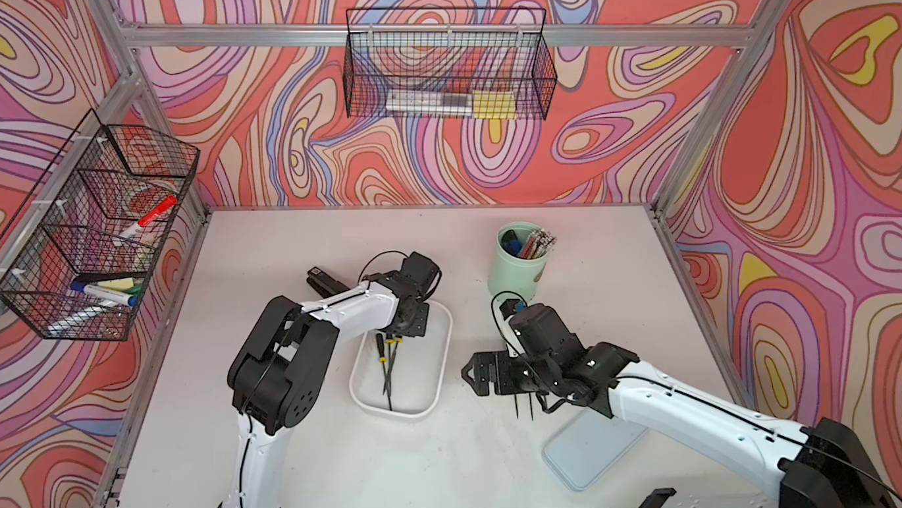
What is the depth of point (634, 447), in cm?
84.1
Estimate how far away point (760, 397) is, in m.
0.928
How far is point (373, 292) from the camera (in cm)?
70.0
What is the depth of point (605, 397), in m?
0.575
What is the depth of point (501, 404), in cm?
91.0
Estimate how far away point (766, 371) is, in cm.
91.0
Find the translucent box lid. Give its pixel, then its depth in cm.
(581, 452), 82.8 cm
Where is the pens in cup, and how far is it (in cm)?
(540, 240), 91.8 cm
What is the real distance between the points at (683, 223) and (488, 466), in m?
0.784
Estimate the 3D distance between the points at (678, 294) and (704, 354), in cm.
14.4
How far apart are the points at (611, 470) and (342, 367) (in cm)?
51.4
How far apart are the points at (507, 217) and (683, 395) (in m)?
0.743
